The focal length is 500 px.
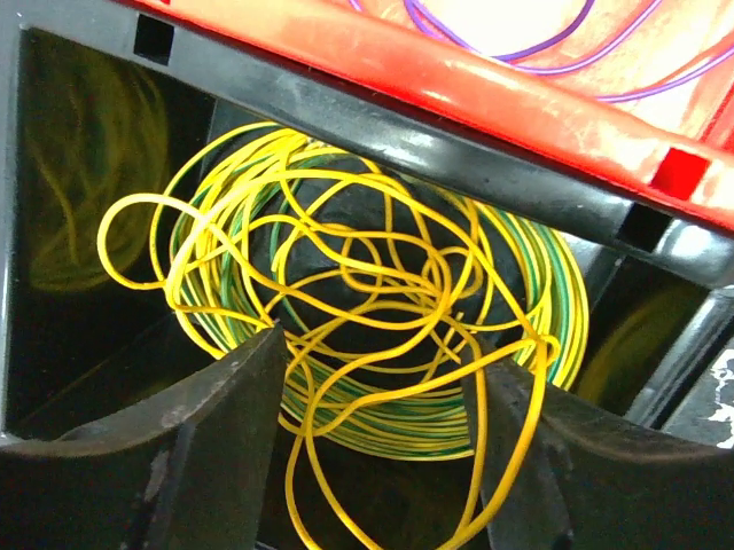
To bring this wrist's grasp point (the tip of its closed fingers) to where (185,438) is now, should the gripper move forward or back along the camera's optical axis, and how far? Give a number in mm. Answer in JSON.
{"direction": "back", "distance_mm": 75}

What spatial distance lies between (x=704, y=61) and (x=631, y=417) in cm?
9.8

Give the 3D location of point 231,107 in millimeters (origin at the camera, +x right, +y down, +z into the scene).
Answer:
(-43, -54, 160)

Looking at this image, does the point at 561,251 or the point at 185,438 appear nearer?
the point at 185,438

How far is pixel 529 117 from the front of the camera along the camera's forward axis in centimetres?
7.6

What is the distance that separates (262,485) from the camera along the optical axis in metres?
0.121

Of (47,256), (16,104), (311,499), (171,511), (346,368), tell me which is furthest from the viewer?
(346,368)

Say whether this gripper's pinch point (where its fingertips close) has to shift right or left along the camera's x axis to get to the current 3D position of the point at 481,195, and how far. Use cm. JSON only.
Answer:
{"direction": "right", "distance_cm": 1.8}

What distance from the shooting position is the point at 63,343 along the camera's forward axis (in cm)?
13.7

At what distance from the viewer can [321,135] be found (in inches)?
3.38

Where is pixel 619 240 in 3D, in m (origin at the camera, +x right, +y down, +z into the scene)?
(0.042, -0.006, 0.081)

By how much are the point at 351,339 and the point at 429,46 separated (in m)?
0.121

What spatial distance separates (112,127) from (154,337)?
8.1cm

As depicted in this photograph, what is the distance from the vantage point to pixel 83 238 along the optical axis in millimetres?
127

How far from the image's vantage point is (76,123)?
0.360 feet

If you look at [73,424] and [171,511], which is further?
[73,424]

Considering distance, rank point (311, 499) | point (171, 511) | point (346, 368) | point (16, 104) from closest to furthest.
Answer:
point (171, 511)
point (16, 104)
point (311, 499)
point (346, 368)

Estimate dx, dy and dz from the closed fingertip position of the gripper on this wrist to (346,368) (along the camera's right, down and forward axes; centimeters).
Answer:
(-0.8, 1.2, 1.7)

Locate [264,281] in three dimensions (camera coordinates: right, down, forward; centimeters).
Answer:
(-3.3, 0.2, 16.2)

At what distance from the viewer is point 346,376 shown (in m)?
0.178

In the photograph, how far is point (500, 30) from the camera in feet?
0.453

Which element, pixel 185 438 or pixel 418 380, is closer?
pixel 185 438

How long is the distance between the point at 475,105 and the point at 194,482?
0.073m

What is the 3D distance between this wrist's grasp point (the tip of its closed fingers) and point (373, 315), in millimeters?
26

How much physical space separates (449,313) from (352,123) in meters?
0.093

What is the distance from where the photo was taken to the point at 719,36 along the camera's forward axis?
12.9 centimetres

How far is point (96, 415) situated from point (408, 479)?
0.322 ft
